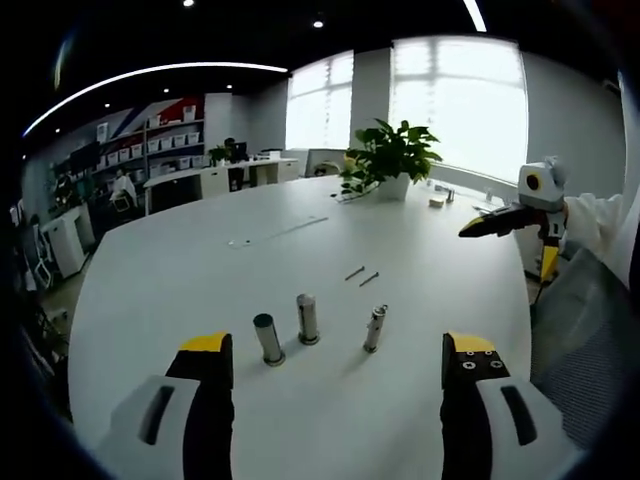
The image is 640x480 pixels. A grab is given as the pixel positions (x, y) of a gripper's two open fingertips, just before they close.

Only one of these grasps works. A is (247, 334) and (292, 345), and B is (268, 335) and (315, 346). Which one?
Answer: A

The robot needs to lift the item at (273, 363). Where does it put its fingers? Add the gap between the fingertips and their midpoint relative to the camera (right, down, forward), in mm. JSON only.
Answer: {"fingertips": [[249, 345], [287, 336]], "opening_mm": 42, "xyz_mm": [-66, 98, 191]}

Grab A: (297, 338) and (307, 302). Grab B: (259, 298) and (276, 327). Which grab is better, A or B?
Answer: A

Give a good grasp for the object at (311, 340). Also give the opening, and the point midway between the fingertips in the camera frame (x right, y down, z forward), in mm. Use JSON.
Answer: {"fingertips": [[293, 336], [318, 305]], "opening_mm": 55, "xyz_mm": [-30, 84, 224]}

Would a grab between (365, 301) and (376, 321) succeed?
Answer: No

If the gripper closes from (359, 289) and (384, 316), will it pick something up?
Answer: No

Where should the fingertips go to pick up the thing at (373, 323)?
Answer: [[368, 319], [386, 339]]

